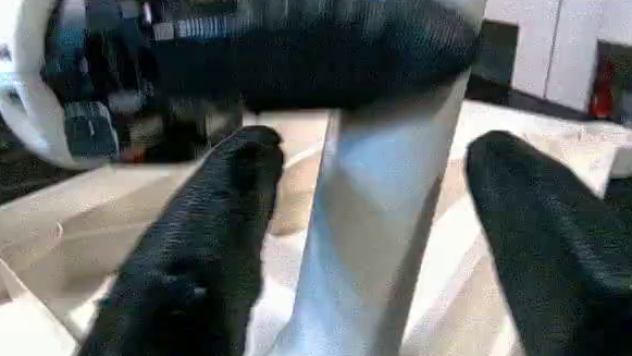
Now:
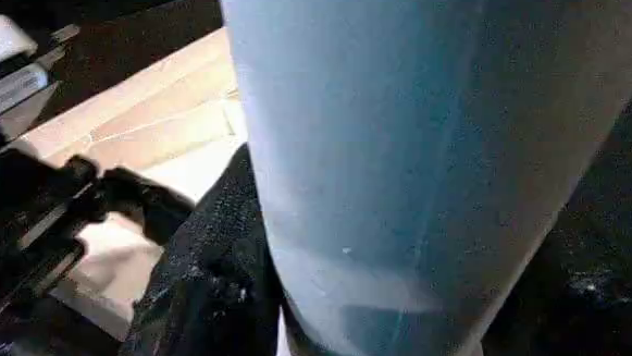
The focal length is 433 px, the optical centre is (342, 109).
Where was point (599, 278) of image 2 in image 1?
on the gripper
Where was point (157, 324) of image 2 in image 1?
on the gripper
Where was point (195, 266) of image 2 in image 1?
on the gripper
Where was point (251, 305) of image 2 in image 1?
on the gripper
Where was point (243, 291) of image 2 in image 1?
on the gripper
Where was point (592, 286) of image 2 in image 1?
on the gripper
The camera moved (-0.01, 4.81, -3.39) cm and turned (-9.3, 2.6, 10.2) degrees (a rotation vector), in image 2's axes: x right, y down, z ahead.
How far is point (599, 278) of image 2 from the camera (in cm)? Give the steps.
Same point in image 1: it moves with the camera, so can't triangulate
Depth by eye ~ 6.9 cm
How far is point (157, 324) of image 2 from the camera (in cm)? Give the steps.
Same point in image 1: it moves with the camera, so can't triangulate
Depth by eye ~ 6.2 cm
